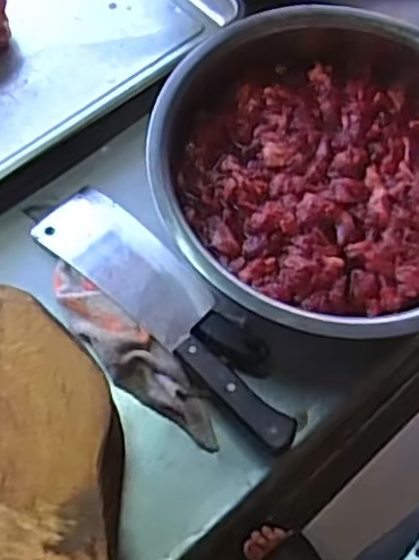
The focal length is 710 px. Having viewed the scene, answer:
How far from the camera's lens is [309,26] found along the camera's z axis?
0.78 metres

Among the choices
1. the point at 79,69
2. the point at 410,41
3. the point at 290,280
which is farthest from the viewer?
the point at 79,69

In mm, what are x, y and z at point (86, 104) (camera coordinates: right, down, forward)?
(-153, -220, 859)

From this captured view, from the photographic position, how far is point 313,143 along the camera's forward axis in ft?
2.57

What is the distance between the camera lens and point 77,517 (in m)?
0.60

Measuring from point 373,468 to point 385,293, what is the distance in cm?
74.6

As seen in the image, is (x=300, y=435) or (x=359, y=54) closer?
(x=300, y=435)

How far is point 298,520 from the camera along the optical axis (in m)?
1.33

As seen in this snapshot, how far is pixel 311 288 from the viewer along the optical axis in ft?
2.33

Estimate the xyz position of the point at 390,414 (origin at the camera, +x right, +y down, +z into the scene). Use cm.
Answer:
(34.5, 24.9, 142.4)

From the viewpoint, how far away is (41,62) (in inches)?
34.75

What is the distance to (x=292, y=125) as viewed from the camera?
2.580 ft

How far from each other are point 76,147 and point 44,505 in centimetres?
40.4

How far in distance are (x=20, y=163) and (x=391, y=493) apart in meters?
0.95

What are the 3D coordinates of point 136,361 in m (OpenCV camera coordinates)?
(-0.073, 0.077, 0.718)

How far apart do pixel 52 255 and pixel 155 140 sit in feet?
0.60

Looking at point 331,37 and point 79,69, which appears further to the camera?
point 79,69

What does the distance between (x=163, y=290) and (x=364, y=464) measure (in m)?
0.79

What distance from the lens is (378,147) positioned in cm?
78.1

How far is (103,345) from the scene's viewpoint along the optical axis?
718 millimetres

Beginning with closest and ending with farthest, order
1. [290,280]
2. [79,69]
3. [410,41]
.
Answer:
[290,280] < [410,41] < [79,69]

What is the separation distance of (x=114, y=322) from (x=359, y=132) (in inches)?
13.25
